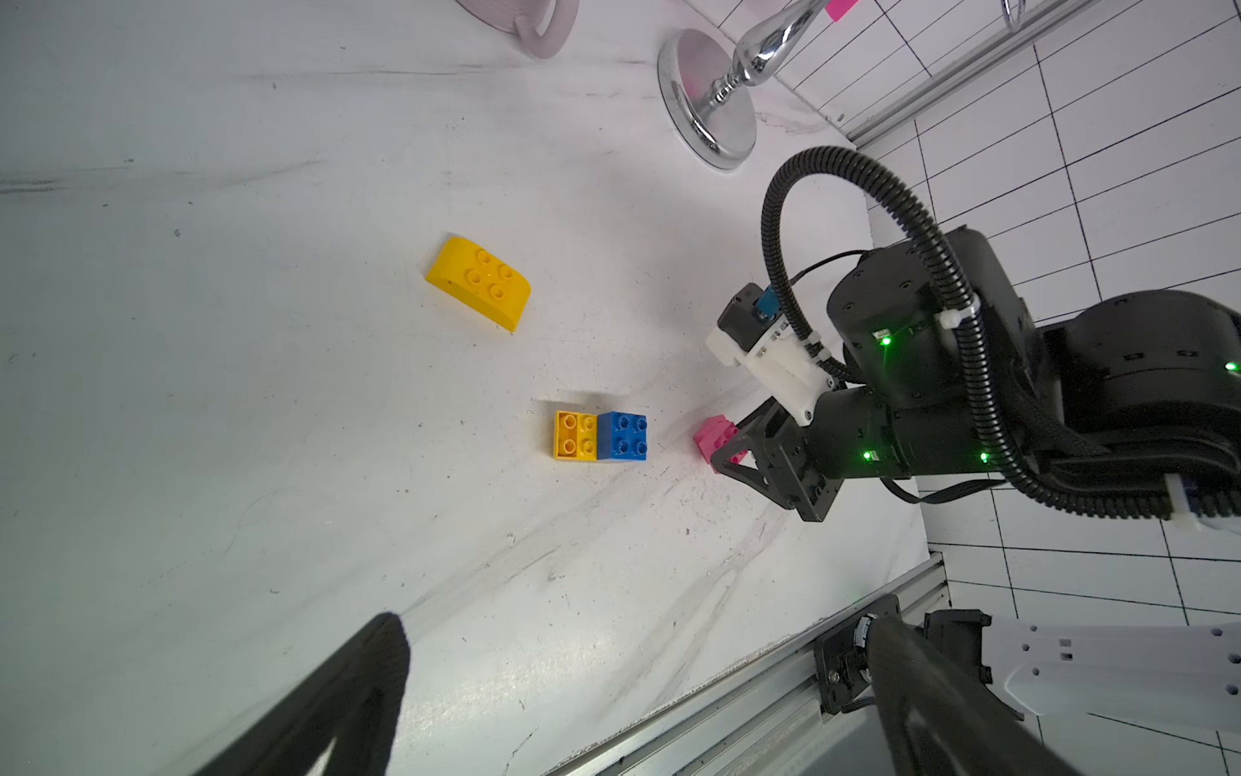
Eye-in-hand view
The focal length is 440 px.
Does the blue brick at 622,429 fit in 2 centimeters of space side to side? Yes or no?
Answer: No
What gripper opening do I need for the yellow lego brick at 467,273?
Answer: 3.5 centimeters
How far is the yellow lego brick at 467,273 from the blue brick at 622,429?
Answer: 14.2 centimeters
what depth is the blue brick at 622,429 at
Answer: 31.3 centimeters
What distance is the yellow lego brick at 467,273 from the camera at?
Answer: 27.9 centimeters
